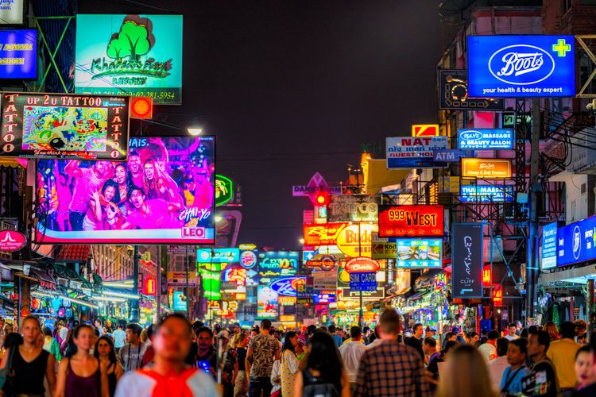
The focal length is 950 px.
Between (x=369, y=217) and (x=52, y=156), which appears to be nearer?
(x=52, y=156)

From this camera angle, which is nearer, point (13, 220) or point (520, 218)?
point (520, 218)

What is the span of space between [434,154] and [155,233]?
17.0 meters

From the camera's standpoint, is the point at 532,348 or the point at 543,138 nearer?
the point at 532,348

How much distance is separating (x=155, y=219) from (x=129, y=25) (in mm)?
7771

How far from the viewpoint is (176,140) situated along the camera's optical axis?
3033cm

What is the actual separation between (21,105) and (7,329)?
26.3 ft

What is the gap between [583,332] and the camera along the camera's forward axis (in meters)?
20.2

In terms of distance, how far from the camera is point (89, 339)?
9.98 metres

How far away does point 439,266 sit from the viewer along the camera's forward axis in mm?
42000

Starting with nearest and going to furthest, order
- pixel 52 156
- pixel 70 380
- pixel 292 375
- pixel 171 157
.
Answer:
pixel 70 380, pixel 292 375, pixel 52 156, pixel 171 157

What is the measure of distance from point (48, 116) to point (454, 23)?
116 ft

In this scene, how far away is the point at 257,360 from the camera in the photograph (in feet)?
57.7

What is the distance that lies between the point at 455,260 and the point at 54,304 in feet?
54.1

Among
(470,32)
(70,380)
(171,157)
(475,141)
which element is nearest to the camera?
(70,380)

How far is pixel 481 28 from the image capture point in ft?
171

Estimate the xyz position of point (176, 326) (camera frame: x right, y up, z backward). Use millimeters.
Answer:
(-781, -828, -6117)

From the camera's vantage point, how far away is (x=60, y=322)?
33281mm

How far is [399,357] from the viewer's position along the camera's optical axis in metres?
8.42

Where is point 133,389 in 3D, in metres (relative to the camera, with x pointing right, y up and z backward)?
(-1.05, -1.22, -6.06)

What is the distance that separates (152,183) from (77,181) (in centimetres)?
239

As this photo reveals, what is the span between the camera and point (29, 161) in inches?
1323

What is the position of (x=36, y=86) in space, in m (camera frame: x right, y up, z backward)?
(-10.19, 4.34, -36.91)
